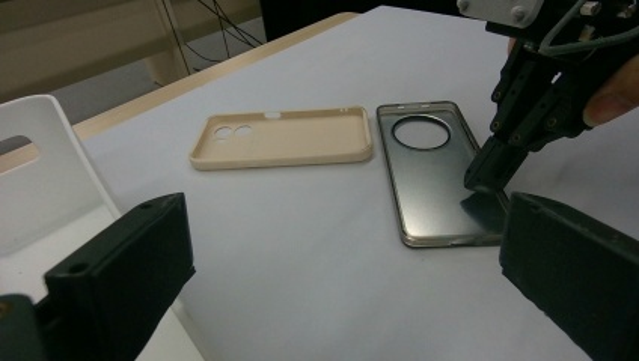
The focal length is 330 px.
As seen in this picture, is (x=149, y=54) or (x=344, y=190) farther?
(x=149, y=54)

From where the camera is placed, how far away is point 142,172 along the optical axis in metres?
0.302

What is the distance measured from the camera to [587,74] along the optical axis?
0.564ft

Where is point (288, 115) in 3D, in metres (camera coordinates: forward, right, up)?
(0.347, -0.032, 0.070)

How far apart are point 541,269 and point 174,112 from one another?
1.296ft

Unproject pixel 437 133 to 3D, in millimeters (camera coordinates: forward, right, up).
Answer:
(311, 113, 45)

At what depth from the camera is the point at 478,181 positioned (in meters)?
0.232

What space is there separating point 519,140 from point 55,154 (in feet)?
1.058

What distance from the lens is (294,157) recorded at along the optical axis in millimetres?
288

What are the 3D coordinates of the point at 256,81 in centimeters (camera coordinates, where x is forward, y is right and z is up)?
(42.7, -8.1, 12.9)

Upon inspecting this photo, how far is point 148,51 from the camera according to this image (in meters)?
1.527

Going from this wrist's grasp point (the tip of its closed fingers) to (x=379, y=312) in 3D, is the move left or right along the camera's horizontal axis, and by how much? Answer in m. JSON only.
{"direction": "right", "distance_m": 0.025}

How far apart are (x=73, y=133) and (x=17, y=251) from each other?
0.135 meters

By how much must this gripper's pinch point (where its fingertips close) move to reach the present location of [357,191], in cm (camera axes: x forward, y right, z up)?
(14.8, 2.1, -0.1)

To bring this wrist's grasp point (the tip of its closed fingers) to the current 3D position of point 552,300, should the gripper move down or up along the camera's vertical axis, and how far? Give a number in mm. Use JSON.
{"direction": "down", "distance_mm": 20}

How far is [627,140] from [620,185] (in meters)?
0.068

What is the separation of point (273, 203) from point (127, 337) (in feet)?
0.636

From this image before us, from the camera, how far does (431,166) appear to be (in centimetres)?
27.7

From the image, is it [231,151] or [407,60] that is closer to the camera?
[231,151]

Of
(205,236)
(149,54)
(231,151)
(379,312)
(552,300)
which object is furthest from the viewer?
(149,54)

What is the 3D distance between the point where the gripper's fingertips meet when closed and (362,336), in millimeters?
102

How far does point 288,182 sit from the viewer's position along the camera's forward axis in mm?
276

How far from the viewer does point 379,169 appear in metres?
0.279

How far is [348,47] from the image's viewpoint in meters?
0.486

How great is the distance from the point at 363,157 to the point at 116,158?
24.2 cm

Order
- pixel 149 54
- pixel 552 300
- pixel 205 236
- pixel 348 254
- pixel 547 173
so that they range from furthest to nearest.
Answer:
1. pixel 149 54
2. pixel 547 173
3. pixel 205 236
4. pixel 348 254
5. pixel 552 300

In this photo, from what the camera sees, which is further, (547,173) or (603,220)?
(547,173)
